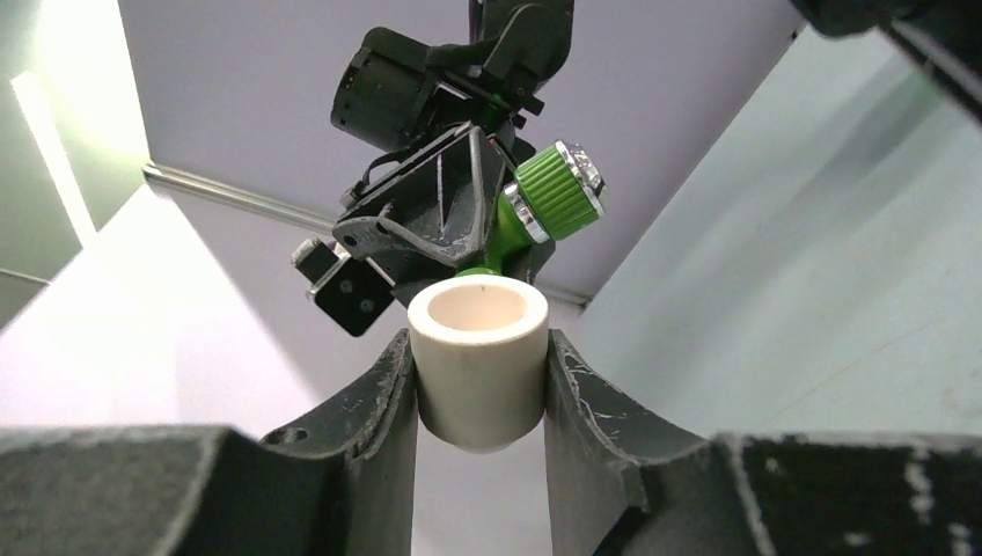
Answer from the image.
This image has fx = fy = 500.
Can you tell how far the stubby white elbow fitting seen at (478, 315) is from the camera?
5.1 inches.
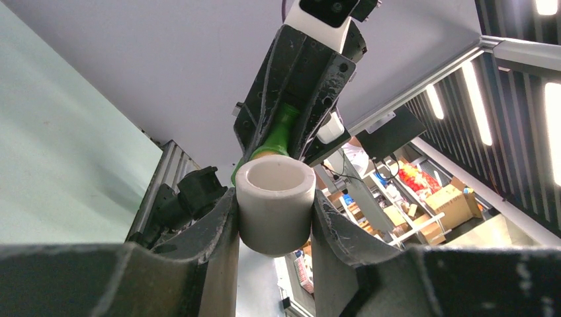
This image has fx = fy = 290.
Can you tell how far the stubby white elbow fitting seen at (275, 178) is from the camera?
5.1 inches.
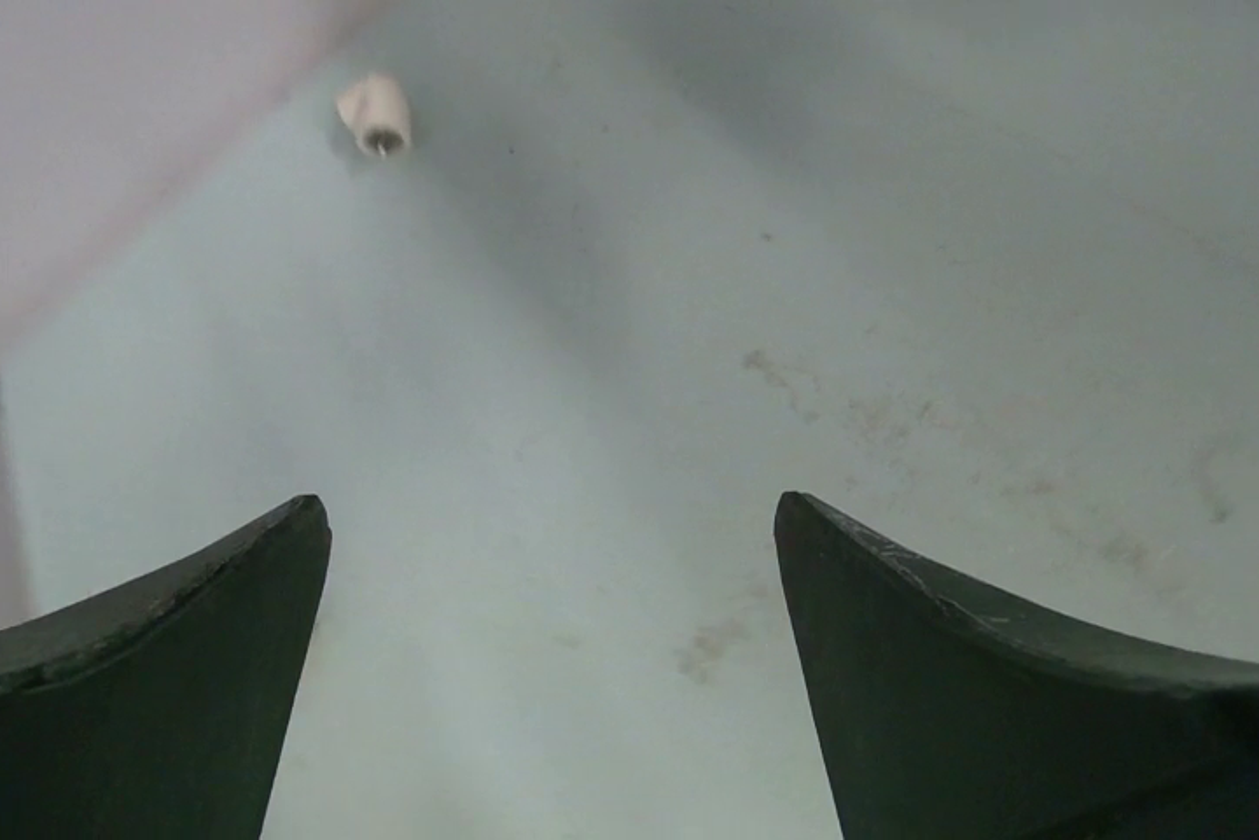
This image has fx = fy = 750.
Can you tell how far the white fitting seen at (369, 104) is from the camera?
20.6 inches.
